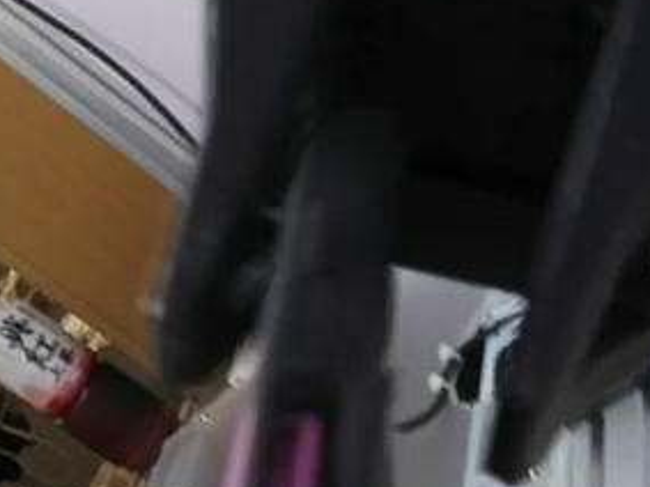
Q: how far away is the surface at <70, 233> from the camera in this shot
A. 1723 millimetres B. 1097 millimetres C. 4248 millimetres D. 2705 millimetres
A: A
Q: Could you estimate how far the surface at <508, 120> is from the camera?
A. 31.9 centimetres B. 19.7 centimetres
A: B
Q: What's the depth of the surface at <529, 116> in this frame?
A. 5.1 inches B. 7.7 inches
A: B
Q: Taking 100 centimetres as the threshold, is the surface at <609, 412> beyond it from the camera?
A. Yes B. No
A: B
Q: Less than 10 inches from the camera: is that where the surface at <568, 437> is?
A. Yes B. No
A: B
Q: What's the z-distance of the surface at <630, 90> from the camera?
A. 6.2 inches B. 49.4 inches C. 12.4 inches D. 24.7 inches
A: A
